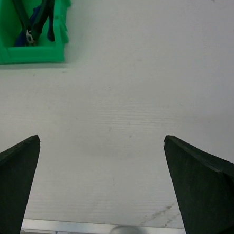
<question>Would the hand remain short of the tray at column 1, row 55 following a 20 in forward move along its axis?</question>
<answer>nope</answer>
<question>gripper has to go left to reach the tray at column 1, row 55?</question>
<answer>yep</answer>
